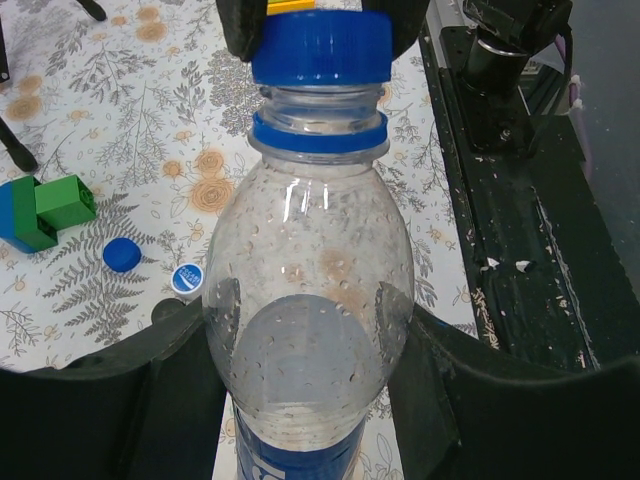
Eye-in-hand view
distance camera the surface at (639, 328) That's 32.1 centimeters.
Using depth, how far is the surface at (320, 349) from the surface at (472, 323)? It's about 27.1 centimeters.
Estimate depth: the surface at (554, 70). 46.1 centimeters or so.
